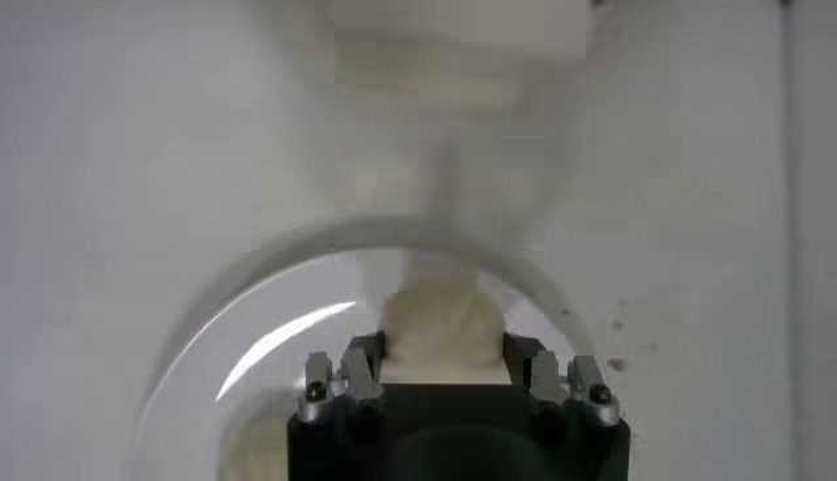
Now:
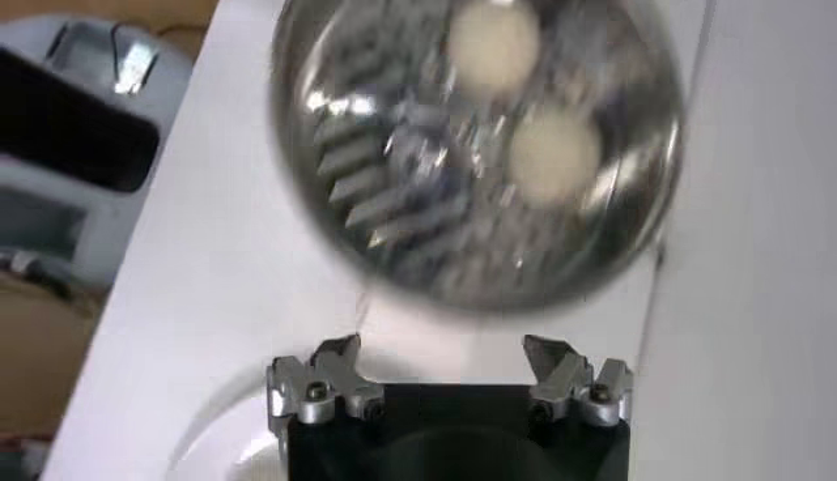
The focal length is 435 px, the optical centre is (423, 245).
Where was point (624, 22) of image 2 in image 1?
out of view
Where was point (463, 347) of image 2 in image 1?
[529, 176]
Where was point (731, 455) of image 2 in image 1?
out of view
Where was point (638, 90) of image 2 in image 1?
out of view
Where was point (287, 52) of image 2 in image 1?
out of view
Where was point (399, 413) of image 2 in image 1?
on the gripper
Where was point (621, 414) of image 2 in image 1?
on the gripper
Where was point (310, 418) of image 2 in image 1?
on the gripper
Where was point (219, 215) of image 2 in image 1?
[117, 57]
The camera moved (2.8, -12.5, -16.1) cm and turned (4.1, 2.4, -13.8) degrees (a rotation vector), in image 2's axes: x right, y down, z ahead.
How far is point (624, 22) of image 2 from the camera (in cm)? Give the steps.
Same point in image 1: out of view, so can't triangulate
Estimated depth: about 32.3 cm
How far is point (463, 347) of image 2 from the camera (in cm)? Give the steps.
Same point in image 1: (529, 176)
Lens distortion: small
Without the rotation = (529, 176) rotated by (-4.1, -2.4, 13.8) degrees = (519, 232)
Shift in y = 232 - 347 = -115 px
Pixels from centre = 232 - 245 = -13 px
Depth = (focal length * move down - pixels from centre * move ahead) / shift = (435 * (-12.5) - (-13) * (-16.1)) / (-115) = (-5437.5 - 209.3) / (-115) = -5646.8 / (-115) = 49.1 cm
